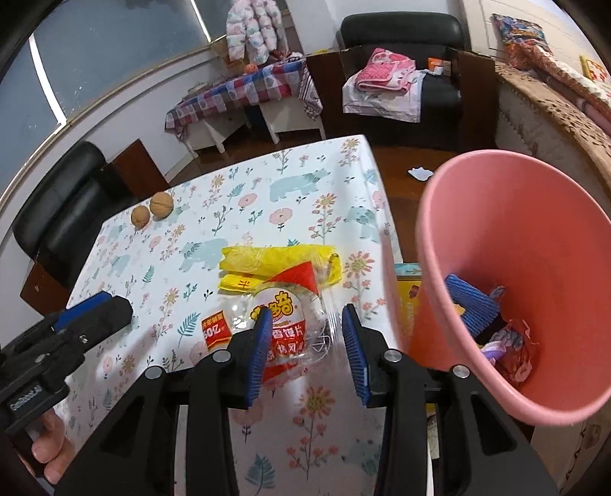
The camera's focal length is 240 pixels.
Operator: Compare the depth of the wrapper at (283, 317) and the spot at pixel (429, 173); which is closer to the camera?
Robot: the wrapper at (283, 317)
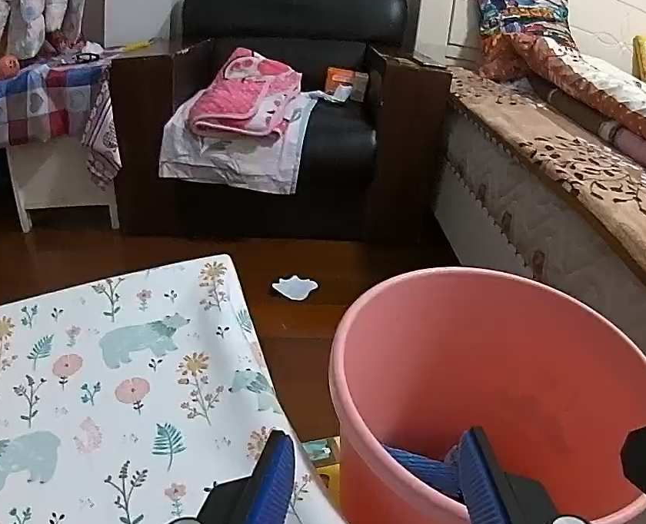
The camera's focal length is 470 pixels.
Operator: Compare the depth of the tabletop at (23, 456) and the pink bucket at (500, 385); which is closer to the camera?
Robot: the tabletop
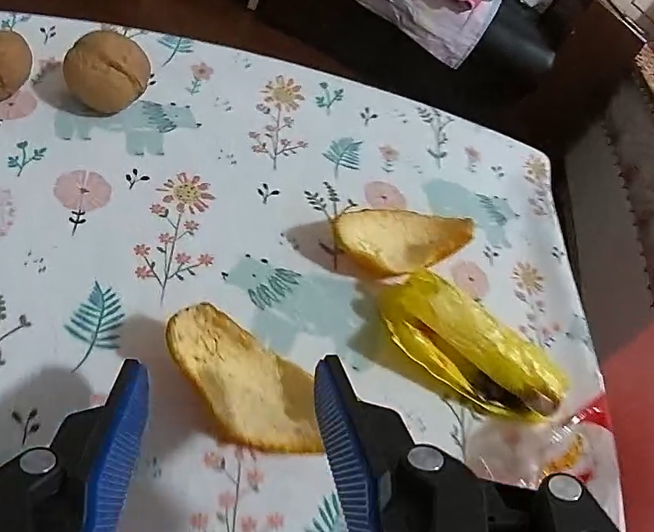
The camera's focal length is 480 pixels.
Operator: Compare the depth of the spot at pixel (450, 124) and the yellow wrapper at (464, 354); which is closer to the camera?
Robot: the yellow wrapper at (464, 354)
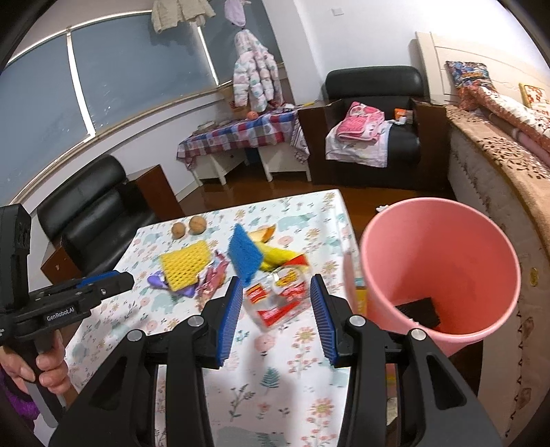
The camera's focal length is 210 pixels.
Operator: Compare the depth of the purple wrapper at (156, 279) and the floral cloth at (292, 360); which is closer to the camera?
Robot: the floral cloth
